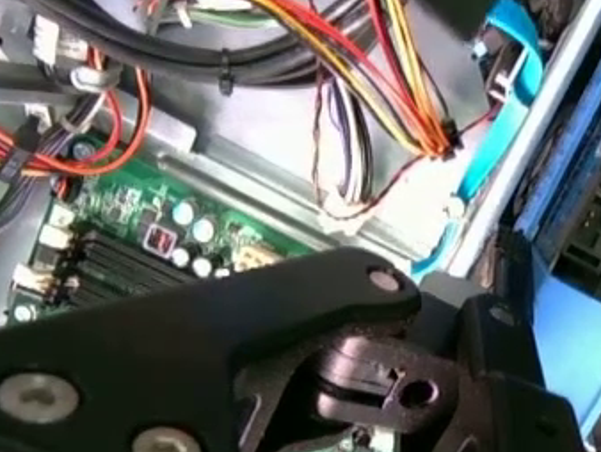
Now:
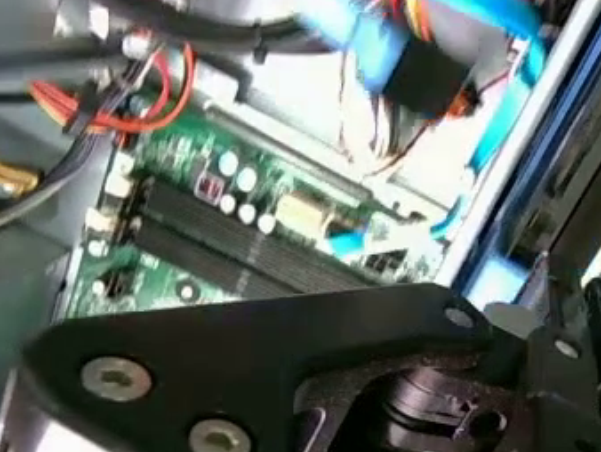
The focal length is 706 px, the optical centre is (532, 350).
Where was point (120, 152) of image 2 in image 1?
[58, 204]
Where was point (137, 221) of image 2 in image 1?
[74, 280]
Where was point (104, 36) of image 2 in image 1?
[51, 62]
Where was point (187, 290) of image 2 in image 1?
hidden
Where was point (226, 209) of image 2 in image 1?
[179, 262]
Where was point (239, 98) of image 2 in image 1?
[196, 148]
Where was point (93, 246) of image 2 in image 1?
[20, 311]
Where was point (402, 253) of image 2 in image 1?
hidden
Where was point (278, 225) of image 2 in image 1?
hidden
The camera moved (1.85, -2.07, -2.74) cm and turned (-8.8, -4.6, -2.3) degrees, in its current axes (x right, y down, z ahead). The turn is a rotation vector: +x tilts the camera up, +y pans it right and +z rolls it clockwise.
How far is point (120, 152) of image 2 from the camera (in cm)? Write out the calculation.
In image 1: (58, 204)
Lens distortion: too large to triangulate
Estimated depth ≈ 30.2 cm
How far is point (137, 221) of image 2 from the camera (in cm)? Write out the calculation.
In image 1: (74, 280)
Lens distortion: small
With the camera's turn undone = (74, 280) rotated by (8.8, 4.6, 2.3) degrees = (144, 157)
Shift in y = 157 - 221 = -64 px
Pixels from centre = 157 - 350 = -193 px
Depth = (focal length · move down - pixels from centre · move ahead) / shift = (706 · (-2.07) - (-193) · (-2.74)) / (-64) = (-1461.42 - 528.82) / (-64) = -1990.24 / (-64) = 31.1 cm
